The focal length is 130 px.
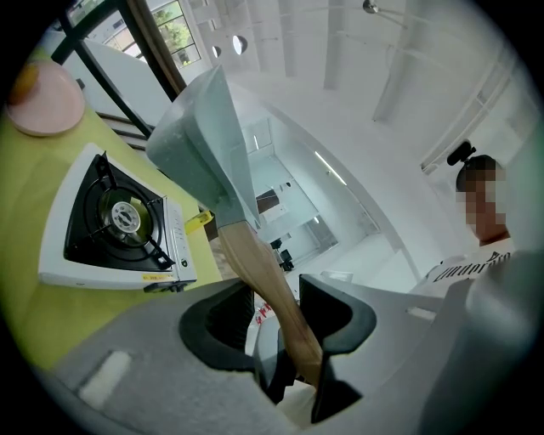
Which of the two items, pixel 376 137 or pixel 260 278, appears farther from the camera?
pixel 376 137

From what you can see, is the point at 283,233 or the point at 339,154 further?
the point at 283,233

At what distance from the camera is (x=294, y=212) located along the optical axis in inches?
138.77

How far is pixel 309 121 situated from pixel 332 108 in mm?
747

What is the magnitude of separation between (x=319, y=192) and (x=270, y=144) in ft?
7.159

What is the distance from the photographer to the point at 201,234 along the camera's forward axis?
595mm

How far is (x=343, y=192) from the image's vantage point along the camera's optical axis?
333.3 cm

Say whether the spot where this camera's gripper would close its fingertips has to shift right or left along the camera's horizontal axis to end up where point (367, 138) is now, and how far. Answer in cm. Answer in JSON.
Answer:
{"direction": "right", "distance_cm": 145.4}

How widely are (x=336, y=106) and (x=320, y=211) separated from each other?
2512 mm

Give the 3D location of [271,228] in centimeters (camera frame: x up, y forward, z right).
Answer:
(-33.4, 346.1, -6.8)

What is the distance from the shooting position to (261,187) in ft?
12.549

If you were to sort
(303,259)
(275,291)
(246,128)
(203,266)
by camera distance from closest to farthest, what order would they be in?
1. (275,291)
2. (203,266)
3. (246,128)
4. (303,259)

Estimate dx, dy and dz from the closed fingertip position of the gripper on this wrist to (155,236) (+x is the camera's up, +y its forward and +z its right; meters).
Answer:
(0.007, 0.125, -0.283)

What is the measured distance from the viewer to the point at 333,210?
3.341m

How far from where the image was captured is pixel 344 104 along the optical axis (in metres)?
1.913

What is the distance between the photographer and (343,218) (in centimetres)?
323.8

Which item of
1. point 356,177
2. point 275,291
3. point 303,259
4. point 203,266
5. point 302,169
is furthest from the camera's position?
point 303,259

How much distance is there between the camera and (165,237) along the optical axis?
0.262 m

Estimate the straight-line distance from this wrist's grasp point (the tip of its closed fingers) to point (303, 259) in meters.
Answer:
6.677

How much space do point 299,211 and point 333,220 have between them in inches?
37.60

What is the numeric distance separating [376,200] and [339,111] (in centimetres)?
187.1

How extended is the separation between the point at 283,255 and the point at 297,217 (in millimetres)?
3599

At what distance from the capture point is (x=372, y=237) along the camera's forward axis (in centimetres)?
252.8

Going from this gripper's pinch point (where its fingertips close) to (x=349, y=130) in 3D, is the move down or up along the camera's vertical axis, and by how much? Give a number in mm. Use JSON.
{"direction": "up", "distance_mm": 1428}

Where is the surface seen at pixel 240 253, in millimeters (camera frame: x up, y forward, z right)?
(-26, 88, -24)

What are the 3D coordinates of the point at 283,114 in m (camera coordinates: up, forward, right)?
(1.829, 1.924, 0.167)

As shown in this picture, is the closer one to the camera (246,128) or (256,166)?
(246,128)
